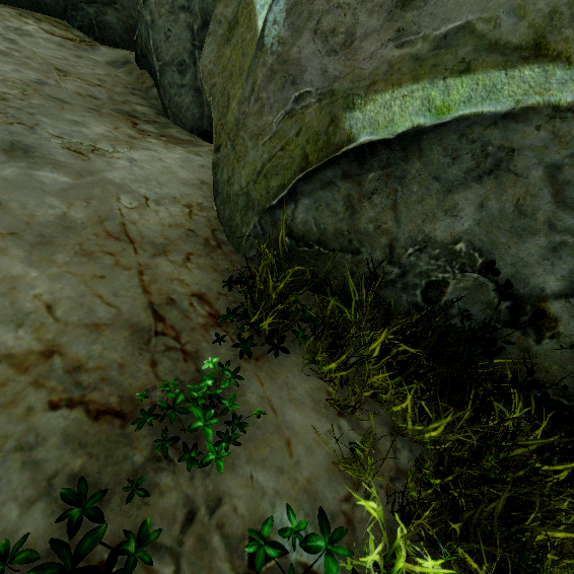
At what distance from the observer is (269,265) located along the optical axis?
2408 millimetres

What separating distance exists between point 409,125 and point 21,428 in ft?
7.61

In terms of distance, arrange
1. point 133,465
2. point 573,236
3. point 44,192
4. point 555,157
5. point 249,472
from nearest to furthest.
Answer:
point 133,465
point 249,472
point 555,157
point 573,236
point 44,192

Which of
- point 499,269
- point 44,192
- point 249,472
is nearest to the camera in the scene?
point 249,472

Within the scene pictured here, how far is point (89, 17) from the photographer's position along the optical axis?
6.01 meters

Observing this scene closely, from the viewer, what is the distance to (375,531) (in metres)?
1.40

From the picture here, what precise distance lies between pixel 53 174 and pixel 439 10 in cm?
270

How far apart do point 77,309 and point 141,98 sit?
4.37 metres

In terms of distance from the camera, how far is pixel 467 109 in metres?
1.66

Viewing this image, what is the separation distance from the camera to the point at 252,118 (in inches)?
94.3

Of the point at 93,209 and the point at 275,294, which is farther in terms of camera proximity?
the point at 93,209

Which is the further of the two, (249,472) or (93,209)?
(93,209)

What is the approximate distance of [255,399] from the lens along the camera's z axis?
1.68 m

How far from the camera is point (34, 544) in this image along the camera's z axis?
1.12 m

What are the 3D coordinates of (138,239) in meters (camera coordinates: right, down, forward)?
(-1.01, -0.32, 2.20)

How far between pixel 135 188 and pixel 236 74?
4.13 ft

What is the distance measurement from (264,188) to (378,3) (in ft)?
4.17

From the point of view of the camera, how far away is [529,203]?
1.71 meters

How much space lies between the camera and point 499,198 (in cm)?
178

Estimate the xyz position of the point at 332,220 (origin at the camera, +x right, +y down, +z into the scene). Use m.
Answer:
(0.31, -0.46, 2.25)

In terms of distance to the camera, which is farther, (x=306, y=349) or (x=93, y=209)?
(x=93, y=209)

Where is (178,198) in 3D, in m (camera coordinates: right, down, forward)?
(-0.89, -0.74, 2.67)

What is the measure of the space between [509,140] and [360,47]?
1.04 metres
